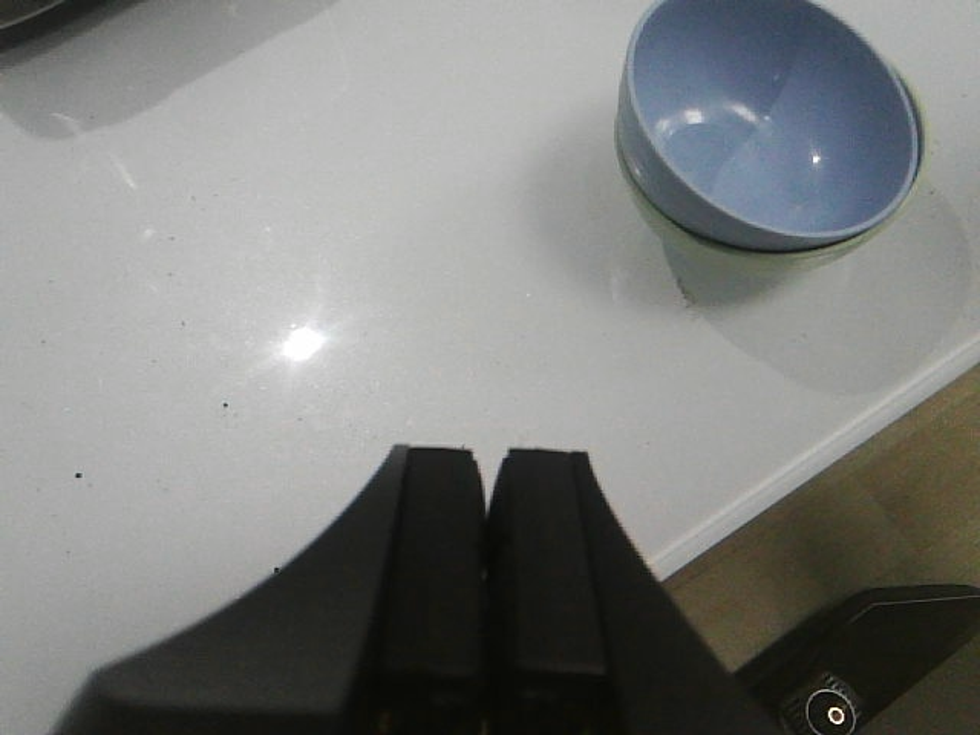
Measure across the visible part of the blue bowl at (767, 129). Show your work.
Actual span ≈ 13.1 cm
Opposite edges: (617, 126), (917, 126)
Span in the image = 917 - 617 = 300 px
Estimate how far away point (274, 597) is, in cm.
7.5
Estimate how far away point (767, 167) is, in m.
0.374
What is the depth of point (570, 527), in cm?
9.4
